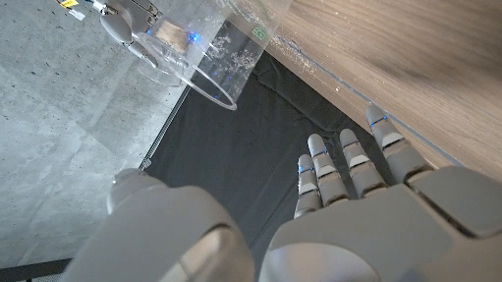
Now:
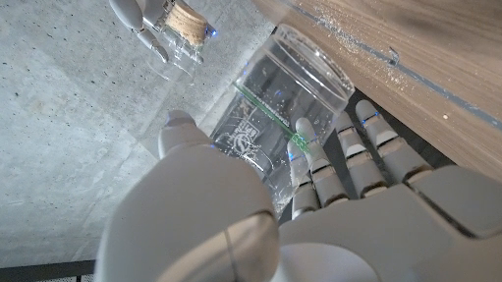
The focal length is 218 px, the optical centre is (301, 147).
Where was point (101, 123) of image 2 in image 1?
[45, 115]
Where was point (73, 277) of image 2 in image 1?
[22, 281]
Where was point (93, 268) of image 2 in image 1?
[45, 270]
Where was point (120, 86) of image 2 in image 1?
[65, 77]
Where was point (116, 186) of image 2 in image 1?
[67, 181]
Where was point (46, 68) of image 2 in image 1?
out of view
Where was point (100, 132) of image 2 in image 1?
[45, 125]
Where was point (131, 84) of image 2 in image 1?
[77, 75]
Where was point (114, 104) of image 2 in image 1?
[59, 96]
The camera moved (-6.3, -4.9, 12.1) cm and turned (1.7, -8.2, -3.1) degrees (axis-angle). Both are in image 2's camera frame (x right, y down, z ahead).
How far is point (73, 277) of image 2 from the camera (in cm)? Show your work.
Same point in image 1: (22, 281)
Lens distortion: small, but non-square pixels can throw off triangulation
Depth by eye: about 114.2 cm
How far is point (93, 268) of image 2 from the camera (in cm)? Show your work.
Same point in image 1: (45, 270)
Lens distortion: small, but non-square pixels can throw off triangulation
Depth by eye: about 122.7 cm
